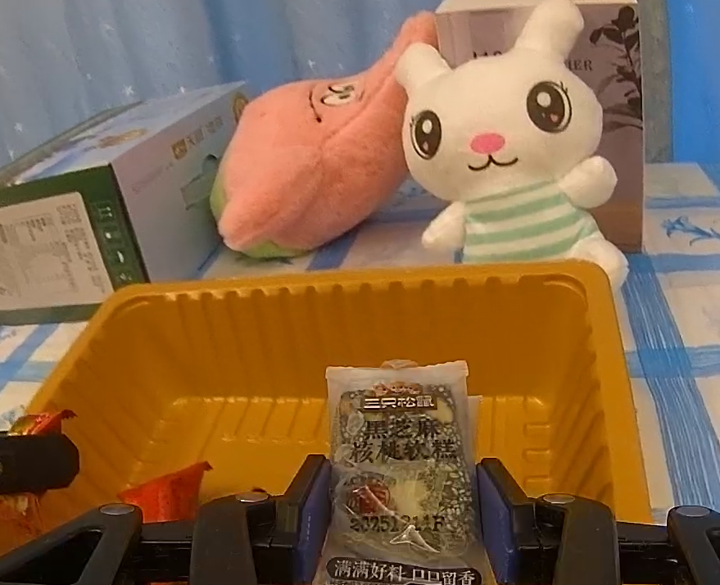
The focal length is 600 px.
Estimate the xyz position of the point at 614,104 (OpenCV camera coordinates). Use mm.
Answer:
(165, -126, 365)

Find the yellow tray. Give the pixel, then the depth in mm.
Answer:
[602,382], 215 mm

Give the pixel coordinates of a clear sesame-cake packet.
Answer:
(401,455)

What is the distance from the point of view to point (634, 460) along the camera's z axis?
18.2 centimetres

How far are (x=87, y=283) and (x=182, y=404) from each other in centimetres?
17.1

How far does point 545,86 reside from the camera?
12.48 inches

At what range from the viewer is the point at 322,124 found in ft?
1.50

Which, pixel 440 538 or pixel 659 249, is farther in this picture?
pixel 659 249

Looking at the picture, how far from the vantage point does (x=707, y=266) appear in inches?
14.99

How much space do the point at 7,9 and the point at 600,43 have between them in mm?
1020

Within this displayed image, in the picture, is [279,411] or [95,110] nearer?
[279,411]

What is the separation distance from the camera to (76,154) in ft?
1.50

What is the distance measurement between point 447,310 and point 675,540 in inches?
8.61

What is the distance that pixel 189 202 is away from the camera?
502 mm

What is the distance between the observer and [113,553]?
75 millimetres

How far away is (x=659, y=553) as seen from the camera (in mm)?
79

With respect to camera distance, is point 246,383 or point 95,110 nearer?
point 246,383

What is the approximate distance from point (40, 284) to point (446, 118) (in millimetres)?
357

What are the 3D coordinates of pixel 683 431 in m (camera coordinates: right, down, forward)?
(0.157, 0.067, 0.264)
